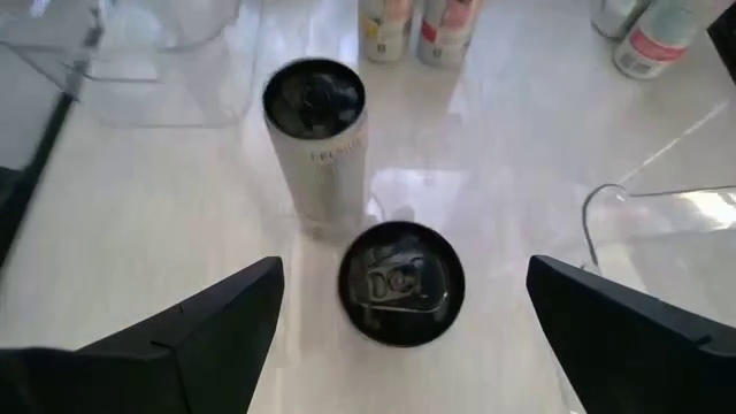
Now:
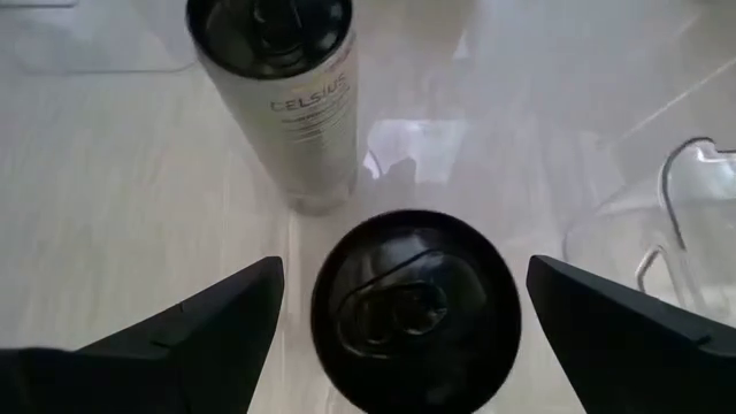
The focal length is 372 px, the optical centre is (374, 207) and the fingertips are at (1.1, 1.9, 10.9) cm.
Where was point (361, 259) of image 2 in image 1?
[368, 250]
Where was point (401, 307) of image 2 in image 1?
[394, 278]
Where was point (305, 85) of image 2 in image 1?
[334, 144]
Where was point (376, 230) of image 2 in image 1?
[377, 234]
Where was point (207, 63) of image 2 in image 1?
[271, 128]
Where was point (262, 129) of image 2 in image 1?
[301, 172]
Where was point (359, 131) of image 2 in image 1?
[365, 180]
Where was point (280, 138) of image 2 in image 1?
[313, 179]
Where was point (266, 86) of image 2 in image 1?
[308, 144]
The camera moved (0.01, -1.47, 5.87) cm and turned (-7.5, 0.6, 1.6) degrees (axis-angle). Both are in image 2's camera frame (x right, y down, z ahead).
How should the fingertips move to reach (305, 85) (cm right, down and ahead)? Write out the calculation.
Match in image 1: (334, 144)
Lens distortion: small
Without the rotation = (334, 144) rotated by (7.5, -0.6, -1.6) degrees = (326, 94)
Parallax in x = 326 - 305 = 21 px
Pixels from centre = 326 - 374 = -48 px
Depth = (focal length * move right - pixels from centre * move ahead) / parallax = (372 * 0.01 - (-48) * 5.87) / 21 = (3.72 - (-281.76)) / 21 = 285.48 / 21 = 13.6 cm
Right of the camera = (x - centre x) * depth / focal length = (305 - 374) * 13.6 / 372 = -2.5 cm
Down from the camera = (y - centre y) * depth / focal length = (85 - 207) * 13.6 / 372 = -4.5 cm
Offset = (right, down, depth) - fingertips = (-2.5, -4.5, 13.6) - (1.1, 1.9, 10.9) = (-3.6, -6.4, 2.7) cm
Would the fingertips close on that exact spot? no
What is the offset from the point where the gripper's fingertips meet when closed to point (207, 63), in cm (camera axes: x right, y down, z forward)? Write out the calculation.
Match in image 1: (271, 128)
Lens distortion: small
Without the rotation = (271, 128) rotated by (7.5, -0.6, -1.6) degrees = (260, 78)
Parallax in x = 260 - 207 = 53 px
Pixels from centre = 260 - 374 = -114 px
Depth = (focal length * move right - pixels from centre * move ahead) / parallax = (372 * 0.01 - (-114) * 5.87) / 53 = (3.72 - (-669.18)) / 53 = 672.9 / 53 = 12.7 cm
Right of the camera = (x - centre x) * depth / focal length = (207 - 374) * 12.7 / 372 = -5.7 cm
Down from the camera = (y - centre y) * depth / focal length = (63 - 207) * 12.7 / 372 = -4.9 cm
Offset = (right, down, depth) - fingertips = (-5.7, -4.9, 12.7) - (1.1, 1.9, 10.9) = (-6.8, -6.8, 1.8) cm
Would the fingertips close on that exact spot? no
